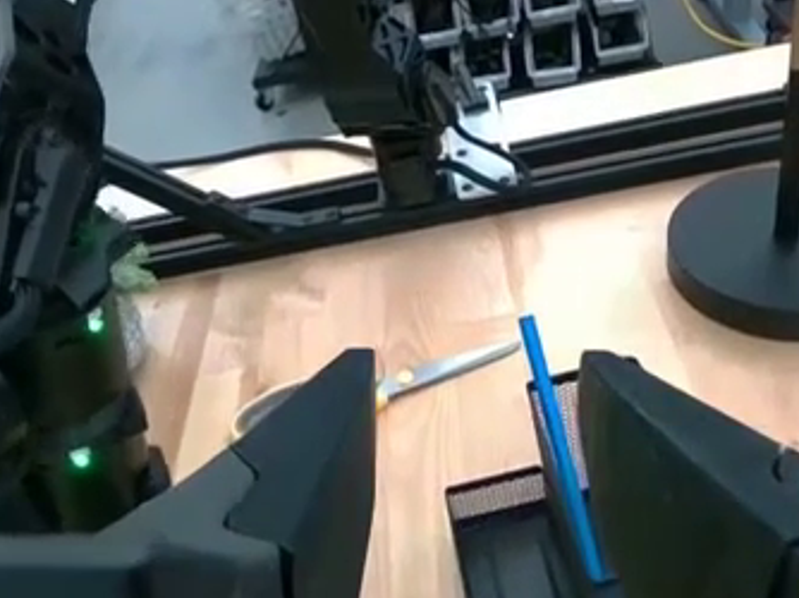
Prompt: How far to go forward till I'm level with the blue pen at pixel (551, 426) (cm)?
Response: 20.3 centimetres or so.

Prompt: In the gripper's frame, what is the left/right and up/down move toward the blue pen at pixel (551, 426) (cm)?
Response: It's 5.9 centimetres to the right and 14.3 centimetres down.

